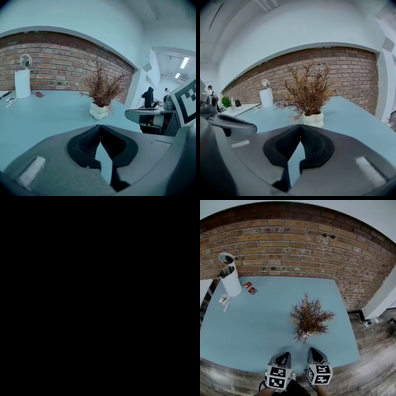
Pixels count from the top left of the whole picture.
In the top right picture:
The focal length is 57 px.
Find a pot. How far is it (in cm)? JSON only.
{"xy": [313, 119], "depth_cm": 21.4}
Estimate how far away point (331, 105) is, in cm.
43.3
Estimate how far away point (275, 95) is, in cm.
85.0
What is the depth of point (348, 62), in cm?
57.0
